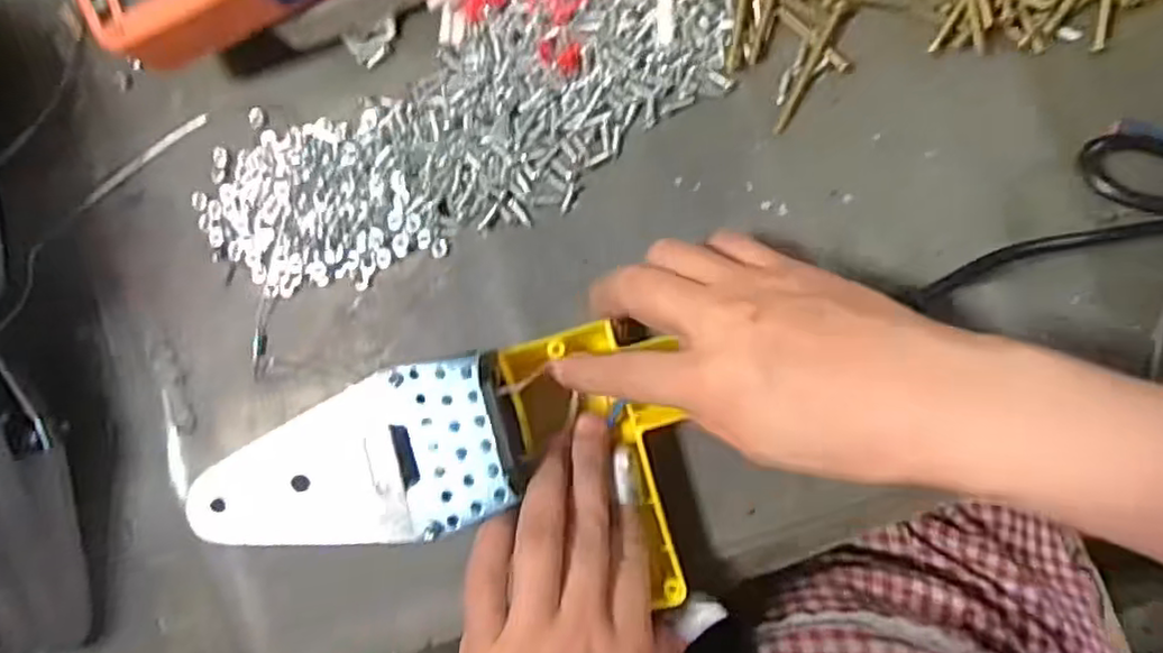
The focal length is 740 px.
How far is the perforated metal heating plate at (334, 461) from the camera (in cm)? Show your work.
Endpoints: (187, 522), (505, 429)
True size ≈ 13.4 cm
Size in pixels = √((505 - 187)² + (522 - 429)²) = 331 px
Depth = focal length × true size / size in pixels = 740 × 13.4 / 331 = 30.0 cm
